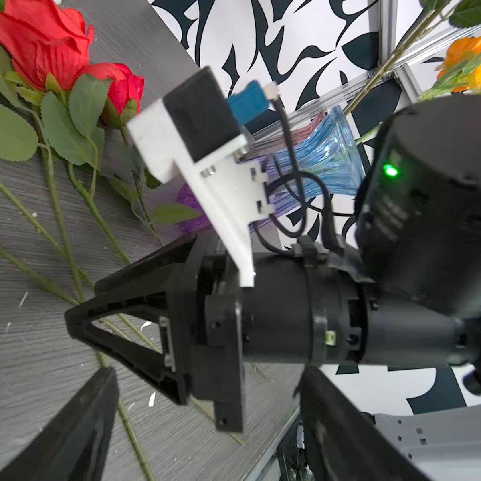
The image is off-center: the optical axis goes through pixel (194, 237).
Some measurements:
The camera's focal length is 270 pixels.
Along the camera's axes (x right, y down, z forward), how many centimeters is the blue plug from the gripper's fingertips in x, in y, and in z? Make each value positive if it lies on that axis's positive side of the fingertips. (2.0, -10.4, 2.7)
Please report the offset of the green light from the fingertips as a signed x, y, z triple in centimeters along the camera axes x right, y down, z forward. (6.4, -7.0, -0.2)
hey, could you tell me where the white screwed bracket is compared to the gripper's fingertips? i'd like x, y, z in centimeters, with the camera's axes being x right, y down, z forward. (1.0, -6.7, 3.7)
